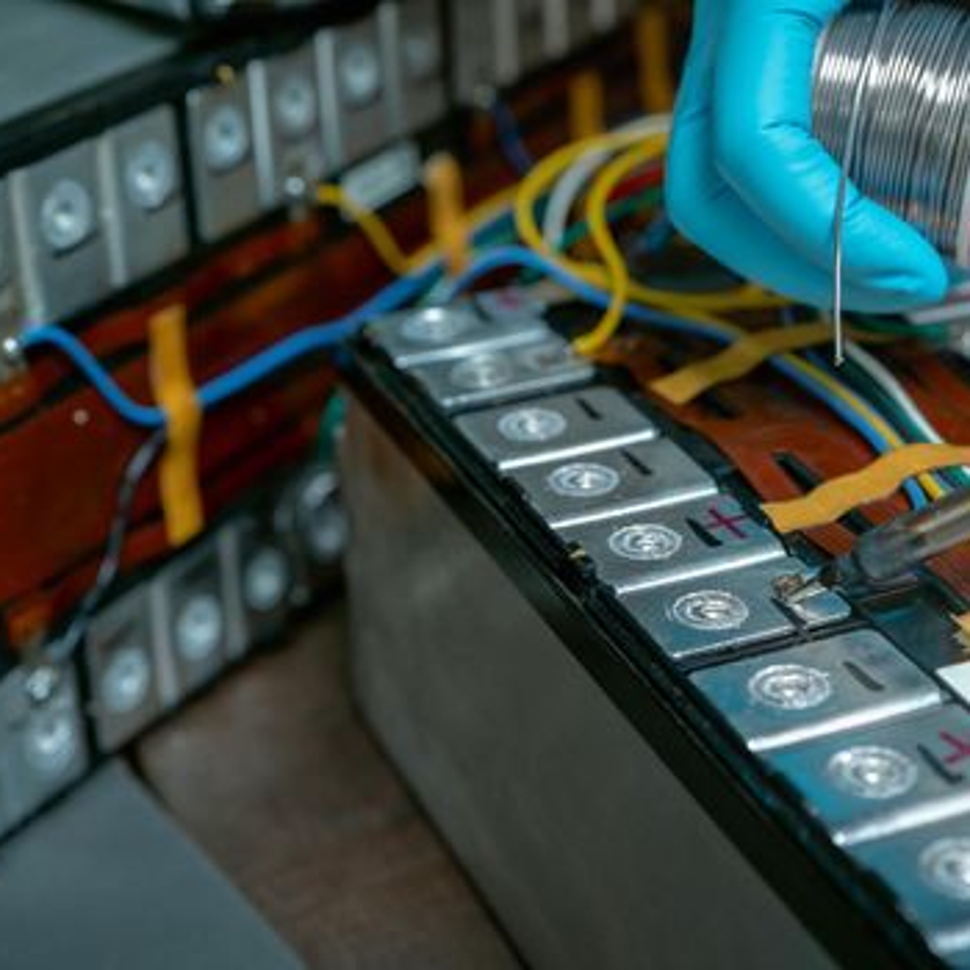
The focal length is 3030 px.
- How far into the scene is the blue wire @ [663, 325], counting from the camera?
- 838 mm
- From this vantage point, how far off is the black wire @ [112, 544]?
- 846 mm
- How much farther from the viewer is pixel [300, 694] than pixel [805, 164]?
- 184 mm
